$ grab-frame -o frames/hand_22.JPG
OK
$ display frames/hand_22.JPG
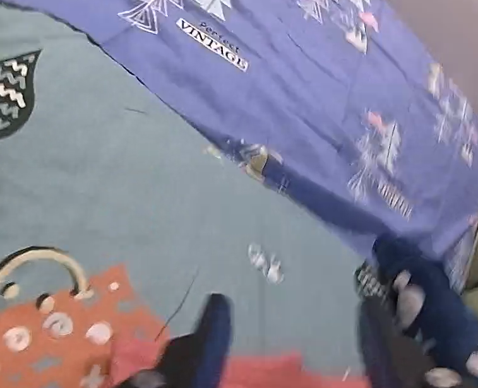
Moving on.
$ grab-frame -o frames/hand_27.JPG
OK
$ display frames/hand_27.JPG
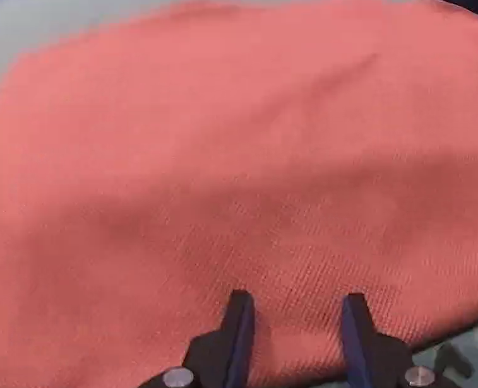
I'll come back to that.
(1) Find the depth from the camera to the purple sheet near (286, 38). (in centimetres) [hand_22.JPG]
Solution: Depth: 89.1 cm.
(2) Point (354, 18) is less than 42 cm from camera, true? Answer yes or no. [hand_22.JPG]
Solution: No.
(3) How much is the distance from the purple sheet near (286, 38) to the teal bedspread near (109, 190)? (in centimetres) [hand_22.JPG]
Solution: Roughly 69.9 cm.
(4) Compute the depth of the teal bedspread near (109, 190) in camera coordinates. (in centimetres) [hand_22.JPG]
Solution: Its depth is about 34.7 cm.
